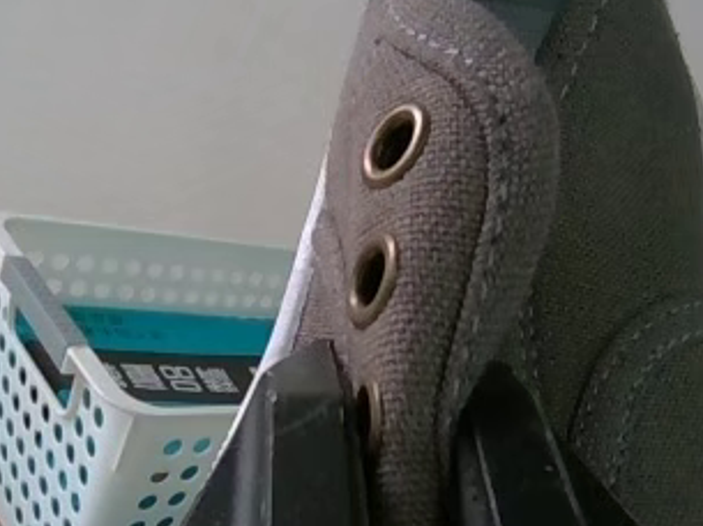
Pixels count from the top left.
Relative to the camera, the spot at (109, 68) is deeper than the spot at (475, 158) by 51 centimetres.
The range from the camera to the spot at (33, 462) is 41 centimetres.
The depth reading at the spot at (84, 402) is 37 centimetres.
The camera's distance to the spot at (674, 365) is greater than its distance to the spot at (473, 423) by 3 centimetres.
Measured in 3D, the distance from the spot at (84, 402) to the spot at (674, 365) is 32 centimetres.
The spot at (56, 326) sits 38 centimetres from the camera.
